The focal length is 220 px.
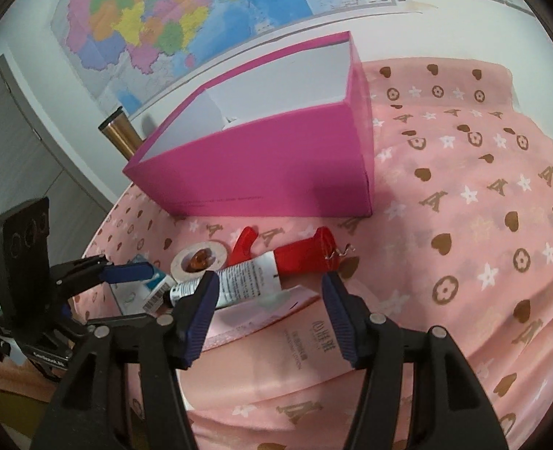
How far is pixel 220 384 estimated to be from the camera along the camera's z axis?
0.12 metres

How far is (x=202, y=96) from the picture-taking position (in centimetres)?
36.1

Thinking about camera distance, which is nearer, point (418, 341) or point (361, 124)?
point (418, 341)

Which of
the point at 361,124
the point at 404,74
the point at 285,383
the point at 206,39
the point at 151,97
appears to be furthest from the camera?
the point at 151,97

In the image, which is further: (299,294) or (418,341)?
(299,294)

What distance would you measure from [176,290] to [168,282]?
0.078 ft

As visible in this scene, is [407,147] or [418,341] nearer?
[418,341]

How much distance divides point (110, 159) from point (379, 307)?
1176 mm

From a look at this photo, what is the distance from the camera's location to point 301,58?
0.896 feet

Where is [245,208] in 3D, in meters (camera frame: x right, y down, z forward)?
(-0.032, -0.017, 0.230)

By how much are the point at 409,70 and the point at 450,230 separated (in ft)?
0.85

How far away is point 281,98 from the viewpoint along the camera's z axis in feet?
1.14

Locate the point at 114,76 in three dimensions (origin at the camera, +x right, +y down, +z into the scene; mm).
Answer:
(-474, -437, 416)

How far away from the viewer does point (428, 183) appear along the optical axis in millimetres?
163

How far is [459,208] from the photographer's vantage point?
14.0 centimetres

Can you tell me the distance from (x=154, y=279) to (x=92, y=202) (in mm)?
1395

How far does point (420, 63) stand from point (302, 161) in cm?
28.5

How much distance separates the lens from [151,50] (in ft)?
1.11

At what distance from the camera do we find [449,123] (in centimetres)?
19.4

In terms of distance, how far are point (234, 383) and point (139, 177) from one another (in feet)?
0.84

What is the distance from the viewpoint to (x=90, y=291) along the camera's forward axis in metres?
0.31

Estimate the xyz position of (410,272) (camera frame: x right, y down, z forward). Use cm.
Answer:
(9.7, 3.5, 13.9)

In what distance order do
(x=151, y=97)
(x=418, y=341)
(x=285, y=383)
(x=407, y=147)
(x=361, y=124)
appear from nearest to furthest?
1. (x=418, y=341)
2. (x=285, y=383)
3. (x=361, y=124)
4. (x=407, y=147)
5. (x=151, y=97)
